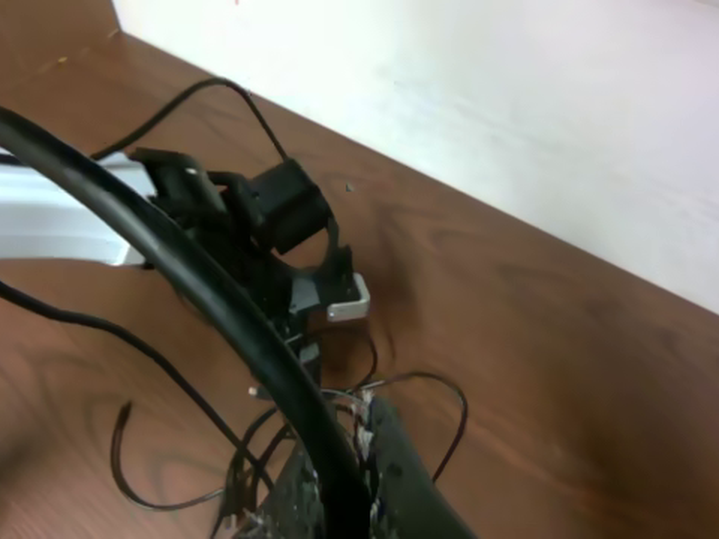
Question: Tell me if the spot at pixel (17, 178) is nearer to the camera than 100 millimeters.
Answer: no

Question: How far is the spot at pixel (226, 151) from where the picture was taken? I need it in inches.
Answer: 32.3

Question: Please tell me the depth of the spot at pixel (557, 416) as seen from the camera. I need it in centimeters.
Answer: 59.5

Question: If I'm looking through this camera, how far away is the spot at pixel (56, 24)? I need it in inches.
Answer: 35.3

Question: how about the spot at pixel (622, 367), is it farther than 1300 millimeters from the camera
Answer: no

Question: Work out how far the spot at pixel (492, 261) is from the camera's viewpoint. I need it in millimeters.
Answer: 723

